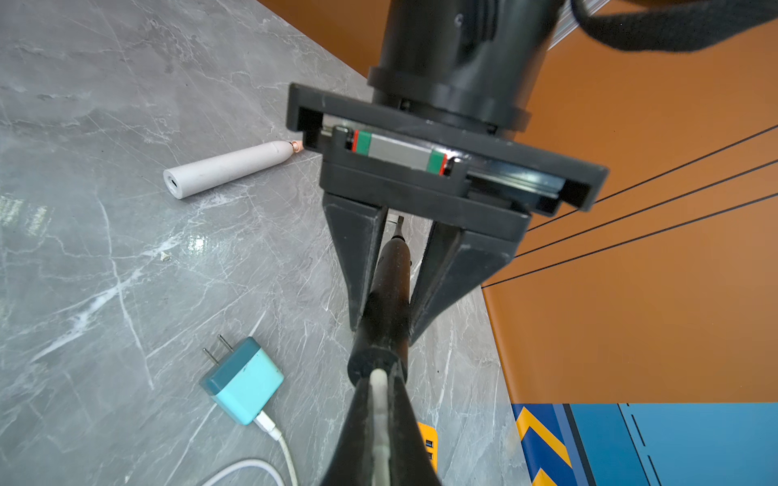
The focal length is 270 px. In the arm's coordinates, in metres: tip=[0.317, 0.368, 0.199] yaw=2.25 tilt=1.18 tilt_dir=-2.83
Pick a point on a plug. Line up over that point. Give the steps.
Plug: at (377, 397)
Where the gripper would land: (237, 407)
Error right in the image ≈ -0.010 m (measured parallel to the ground, though from here the point appears right of the landing spot)
Error up in the image ≈ -0.002 m
Image right, in the arm's axes = (cos(yaw), sin(yaw)) = (cos(2.25), sin(2.25)) = (-0.628, 0.778)
Image up, in the arm's axes = (-sin(yaw), cos(yaw)) = (-0.778, -0.628)
Move = error right × image right + error up × image up = -0.010 × (-0.628, 0.778) + (-0.002) × (-0.778, -0.628) = (0.008, -0.007) m
Target = tip + move = (0.317, 0.368) + (0.008, -0.007) = (0.325, 0.361) m
Length of the move = √(0.008² + (-0.007)²) = 0.011 m
Already lined up (within 0.02 m)? 0.011 < 0.02, so yes
